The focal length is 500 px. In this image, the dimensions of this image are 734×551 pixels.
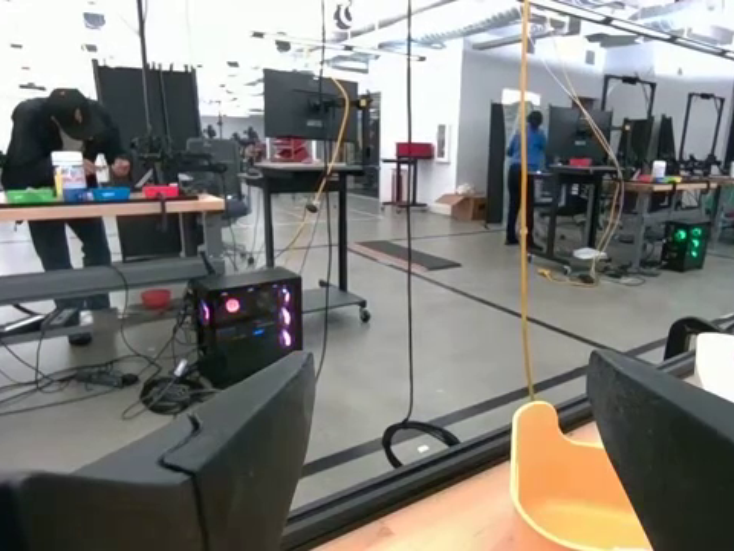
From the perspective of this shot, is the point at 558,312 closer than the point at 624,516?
No

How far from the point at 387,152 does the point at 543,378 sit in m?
3.599

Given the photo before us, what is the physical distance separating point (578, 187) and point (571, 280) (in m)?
0.997

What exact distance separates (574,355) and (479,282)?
1.149 metres

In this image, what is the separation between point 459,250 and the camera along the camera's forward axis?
4375mm

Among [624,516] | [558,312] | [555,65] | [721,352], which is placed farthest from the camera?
[555,65]

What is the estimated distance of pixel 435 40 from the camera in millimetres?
5217

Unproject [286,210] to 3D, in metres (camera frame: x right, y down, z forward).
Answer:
(-0.608, -0.499, 3.870)

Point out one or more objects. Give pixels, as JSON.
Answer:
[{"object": "person", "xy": [35, 144]}]

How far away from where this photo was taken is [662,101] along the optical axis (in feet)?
15.349

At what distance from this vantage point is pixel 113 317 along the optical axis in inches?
103.34

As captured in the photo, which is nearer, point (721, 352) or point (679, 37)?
point (721, 352)

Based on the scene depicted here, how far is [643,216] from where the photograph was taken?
12.165 ft

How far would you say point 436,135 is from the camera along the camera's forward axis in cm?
553.9

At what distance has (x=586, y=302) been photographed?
306.5 centimetres

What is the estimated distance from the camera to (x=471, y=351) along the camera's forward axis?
2.418 m

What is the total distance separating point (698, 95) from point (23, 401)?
5660 mm

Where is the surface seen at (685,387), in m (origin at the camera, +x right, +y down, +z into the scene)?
(0.054, 0.019, 0.079)
